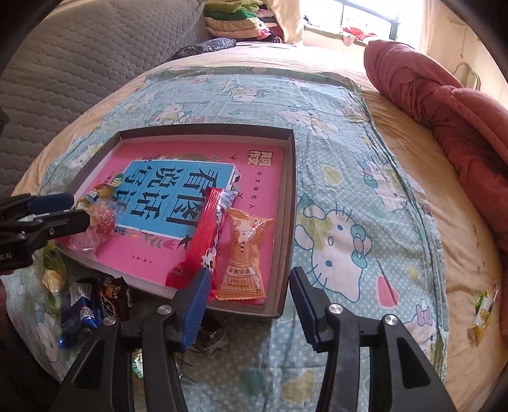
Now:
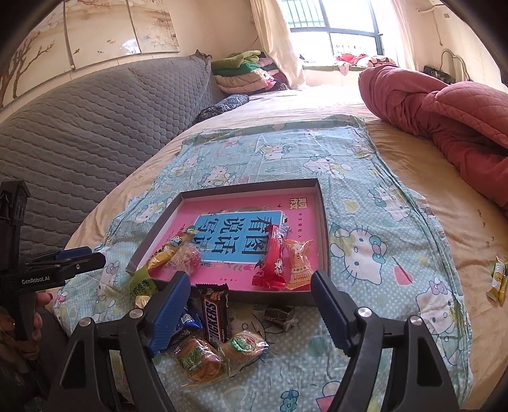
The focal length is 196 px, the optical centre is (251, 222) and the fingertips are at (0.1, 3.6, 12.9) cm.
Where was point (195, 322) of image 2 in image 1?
[94, 321]
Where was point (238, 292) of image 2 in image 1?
[142, 291]
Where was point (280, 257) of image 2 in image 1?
[213, 244]
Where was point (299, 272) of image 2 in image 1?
[238, 276]
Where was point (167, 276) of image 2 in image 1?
[74, 247]
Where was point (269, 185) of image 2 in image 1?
[226, 129]
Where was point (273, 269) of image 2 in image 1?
[198, 261]
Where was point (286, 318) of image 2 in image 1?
[208, 342]
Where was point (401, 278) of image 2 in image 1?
[385, 296]
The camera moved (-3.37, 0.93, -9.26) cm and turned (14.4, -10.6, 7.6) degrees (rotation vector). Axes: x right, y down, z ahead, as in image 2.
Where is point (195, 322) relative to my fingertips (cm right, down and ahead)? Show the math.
In image 1: (94, 321)
Lens distortion: too large to triangulate
Depth by eye ≈ 19.5 cm
Right of the camera ≈ -6.4 cm
Down from the camera ≈ 11.5 cm
Offset = (right, down, depth) - fingertips = (-6.4, 11.5, 19.5) - (0.1, 3.6, 12.9) = (-6.5, 7.9, 6.6) cm
Would closing now pinch that exact spot? no
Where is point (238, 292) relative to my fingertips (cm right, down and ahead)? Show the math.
In image 1: (142, 291)
Lens distortion: too large to triangulate
Depth by eye ≈ 20.4 cm
Right of the camera ≈ -1.4 cm
Down from the camera ≈ 7.7 cm
Offset = (right, down, depth) - fingertips = (-1.4, 7.7, 20.4) - (0.1, 3.6, 12.9) = (-1.5, 4.1, 7.5) cm
Would closing now pinch that exact spot? no
